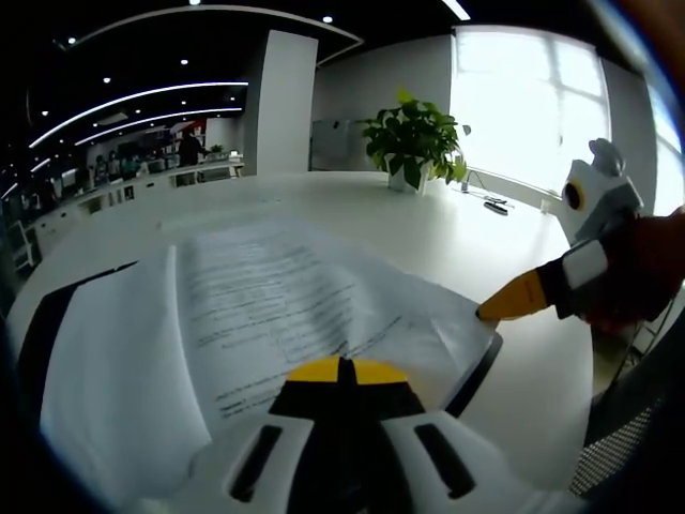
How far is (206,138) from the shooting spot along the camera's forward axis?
4.765 m

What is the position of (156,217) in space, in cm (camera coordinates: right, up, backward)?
(-41.8, 8.7, -36.5)

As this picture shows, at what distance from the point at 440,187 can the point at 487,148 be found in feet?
4.471

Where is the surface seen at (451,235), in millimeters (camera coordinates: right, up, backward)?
(184, 38, -361)

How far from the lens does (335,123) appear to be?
112.97 inches

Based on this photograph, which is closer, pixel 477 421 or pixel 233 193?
pixel 477 421

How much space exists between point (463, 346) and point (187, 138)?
4.755 metres

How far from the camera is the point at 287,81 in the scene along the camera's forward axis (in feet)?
6.824

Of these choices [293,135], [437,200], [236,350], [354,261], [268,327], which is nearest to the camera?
[236,350]

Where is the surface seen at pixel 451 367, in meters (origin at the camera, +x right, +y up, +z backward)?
(0.062, -0.065, -0.111)

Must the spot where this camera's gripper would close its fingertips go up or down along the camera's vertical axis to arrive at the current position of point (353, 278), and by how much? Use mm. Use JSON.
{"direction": "up", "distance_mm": 39}

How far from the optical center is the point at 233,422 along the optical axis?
7.5cm

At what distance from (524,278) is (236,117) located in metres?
7.162

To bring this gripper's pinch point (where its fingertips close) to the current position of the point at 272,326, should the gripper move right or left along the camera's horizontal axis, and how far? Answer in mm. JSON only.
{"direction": "left", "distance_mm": 51}

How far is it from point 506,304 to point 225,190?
73.8 cm

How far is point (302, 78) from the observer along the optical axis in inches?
85.27

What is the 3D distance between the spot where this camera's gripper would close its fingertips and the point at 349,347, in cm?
1.3

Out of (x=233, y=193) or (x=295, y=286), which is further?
(x=233, y=193)

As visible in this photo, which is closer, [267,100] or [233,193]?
[233,193]

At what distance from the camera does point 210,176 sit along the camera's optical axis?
322.0cm

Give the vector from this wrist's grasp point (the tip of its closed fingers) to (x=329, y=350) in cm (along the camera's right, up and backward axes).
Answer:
(-1.3, 0.3, -0.9)

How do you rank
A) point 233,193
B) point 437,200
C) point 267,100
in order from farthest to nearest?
point 267,100 → point 437,200 → point 233,193

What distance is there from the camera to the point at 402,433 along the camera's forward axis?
0.048m

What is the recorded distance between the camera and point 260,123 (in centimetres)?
216.6

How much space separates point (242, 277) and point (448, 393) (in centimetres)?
18.0

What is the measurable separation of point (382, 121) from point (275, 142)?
2.180 meters

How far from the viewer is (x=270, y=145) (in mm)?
2370
